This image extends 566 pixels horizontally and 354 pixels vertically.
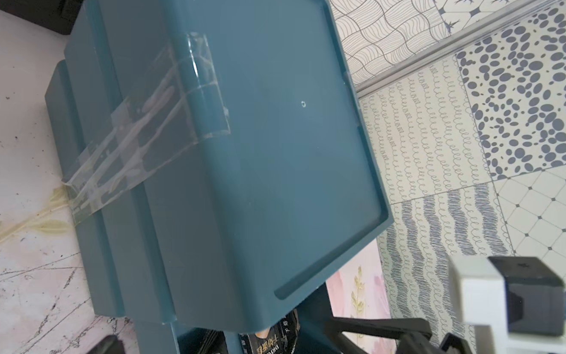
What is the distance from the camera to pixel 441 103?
2.590 ft

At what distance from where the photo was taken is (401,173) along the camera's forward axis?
830 millimetres

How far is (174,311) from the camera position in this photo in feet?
0.54

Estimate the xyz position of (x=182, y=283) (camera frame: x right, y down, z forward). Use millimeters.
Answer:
(-56, 54, 151)

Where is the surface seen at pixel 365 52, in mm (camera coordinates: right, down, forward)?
(208, -300, 773)

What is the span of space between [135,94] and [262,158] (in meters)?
0.08

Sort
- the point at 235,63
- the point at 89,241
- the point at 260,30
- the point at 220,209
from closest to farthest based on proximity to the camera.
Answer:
the point at 220,209 → the point at 235,63 → the point at 260,30 → the point at 89,241

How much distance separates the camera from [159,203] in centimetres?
15.7

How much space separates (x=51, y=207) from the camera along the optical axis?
0.825 ft

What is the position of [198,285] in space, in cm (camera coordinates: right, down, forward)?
(-4.3, 5.2, 14.2)

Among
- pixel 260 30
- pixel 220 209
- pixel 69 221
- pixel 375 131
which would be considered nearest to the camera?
pixel 220 209

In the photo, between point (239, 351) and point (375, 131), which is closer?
point (239, 351)

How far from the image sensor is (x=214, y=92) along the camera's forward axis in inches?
5.36

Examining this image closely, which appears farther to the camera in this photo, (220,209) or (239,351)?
(239,351)

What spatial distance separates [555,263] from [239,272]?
0.75 meters

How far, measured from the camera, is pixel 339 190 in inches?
8.34

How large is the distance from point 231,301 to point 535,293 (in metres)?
0.15

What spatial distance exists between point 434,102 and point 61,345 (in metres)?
0.88

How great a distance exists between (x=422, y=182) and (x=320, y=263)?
706mm

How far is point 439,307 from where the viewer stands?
725 mm

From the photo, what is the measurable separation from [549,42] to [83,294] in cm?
93.6

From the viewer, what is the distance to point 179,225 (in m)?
0.15

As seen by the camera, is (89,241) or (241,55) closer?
(241,55)
